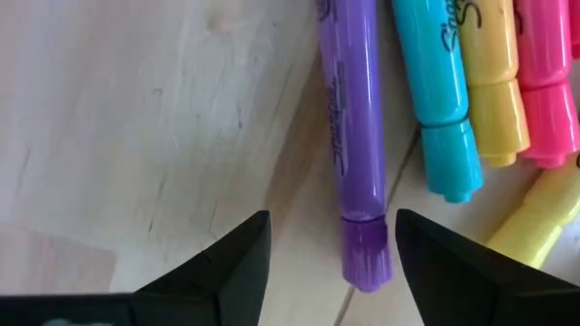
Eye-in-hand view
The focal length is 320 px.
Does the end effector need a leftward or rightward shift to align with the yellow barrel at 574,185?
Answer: Right.
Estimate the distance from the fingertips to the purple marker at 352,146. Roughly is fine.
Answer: Approximately 3 centimeters.
